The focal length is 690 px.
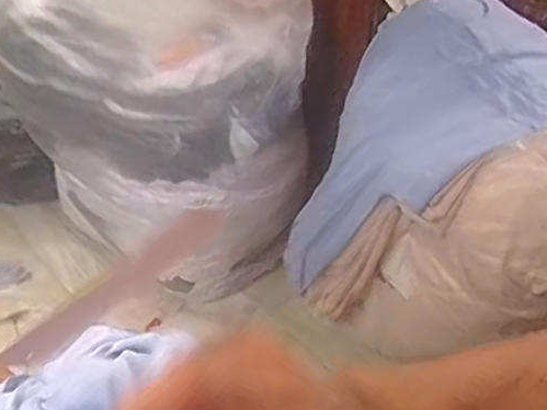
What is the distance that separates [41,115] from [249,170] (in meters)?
0.42

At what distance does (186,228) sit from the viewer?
135.4 centimetres

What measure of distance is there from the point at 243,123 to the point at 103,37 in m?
0.28

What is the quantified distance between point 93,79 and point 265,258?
0.50 m

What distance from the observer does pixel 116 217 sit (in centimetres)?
139.6

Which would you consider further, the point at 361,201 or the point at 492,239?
the point at 361,201

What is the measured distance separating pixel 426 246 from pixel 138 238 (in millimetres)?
588

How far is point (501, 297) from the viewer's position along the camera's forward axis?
43.18 inches

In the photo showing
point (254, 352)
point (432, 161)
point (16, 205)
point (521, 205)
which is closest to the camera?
point (254, 352)

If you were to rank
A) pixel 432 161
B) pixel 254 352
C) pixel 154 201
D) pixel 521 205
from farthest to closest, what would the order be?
pixel 154 201, pixel 432 161, pixel 521 205, pixel 254 352

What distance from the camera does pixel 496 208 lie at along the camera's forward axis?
3.385ft

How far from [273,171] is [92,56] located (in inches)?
14.97

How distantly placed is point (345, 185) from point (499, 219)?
28.6 centimetres

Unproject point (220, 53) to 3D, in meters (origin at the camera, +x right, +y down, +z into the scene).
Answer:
(-0.090, -0.260, 1.215)

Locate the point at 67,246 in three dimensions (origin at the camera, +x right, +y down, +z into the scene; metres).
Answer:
(-0.469, 0.095, 1.577)

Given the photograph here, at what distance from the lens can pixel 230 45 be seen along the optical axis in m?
1.22

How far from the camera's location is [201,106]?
118.0cm

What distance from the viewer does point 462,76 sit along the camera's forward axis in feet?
3.89

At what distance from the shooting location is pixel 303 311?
4.791 ft

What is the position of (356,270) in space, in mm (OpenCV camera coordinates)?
(155, 121, 1263)

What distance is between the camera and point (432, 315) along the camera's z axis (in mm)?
1209

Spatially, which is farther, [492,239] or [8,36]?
[8,36]

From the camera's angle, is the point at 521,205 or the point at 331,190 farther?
the point at 331,190
